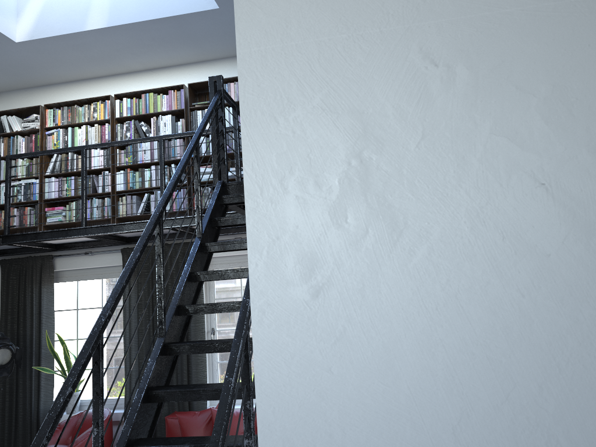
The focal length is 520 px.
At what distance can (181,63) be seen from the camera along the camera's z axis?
6.14 metres

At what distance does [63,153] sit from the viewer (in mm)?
6134

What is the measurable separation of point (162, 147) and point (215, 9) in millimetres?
1451

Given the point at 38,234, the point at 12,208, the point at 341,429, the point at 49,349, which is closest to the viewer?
the point at 341,429

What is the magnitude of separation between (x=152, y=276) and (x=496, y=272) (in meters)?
5.30

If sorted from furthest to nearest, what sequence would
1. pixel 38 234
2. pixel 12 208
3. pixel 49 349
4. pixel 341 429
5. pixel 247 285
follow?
pixel 12 208 → pixel 49 349 → pixel 38 234 → pixel 247 285 → pixel 341 429

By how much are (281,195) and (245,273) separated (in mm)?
1950

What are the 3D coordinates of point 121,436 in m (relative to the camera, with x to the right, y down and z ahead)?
(-0.69, 0.92, 2.02)

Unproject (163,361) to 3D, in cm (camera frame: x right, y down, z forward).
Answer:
(-63, 75, 242)

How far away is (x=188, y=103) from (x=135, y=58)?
871 mm

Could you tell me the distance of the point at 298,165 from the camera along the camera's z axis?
0.92 m

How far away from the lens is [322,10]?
3.15ft

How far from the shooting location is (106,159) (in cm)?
587

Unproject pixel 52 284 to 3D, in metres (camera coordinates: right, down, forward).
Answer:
(-2.84, 0.95, 5.95)

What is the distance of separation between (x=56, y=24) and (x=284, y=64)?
208 inches

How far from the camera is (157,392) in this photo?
2.22 m

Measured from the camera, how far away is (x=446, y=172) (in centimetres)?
87

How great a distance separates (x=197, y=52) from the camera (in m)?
5.89

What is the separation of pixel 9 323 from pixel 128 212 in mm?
1926

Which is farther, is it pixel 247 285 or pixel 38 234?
pixel 38 234

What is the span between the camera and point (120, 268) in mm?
6045

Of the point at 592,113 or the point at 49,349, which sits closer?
the point at 592,113

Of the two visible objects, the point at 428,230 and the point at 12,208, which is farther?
the point at 12,208
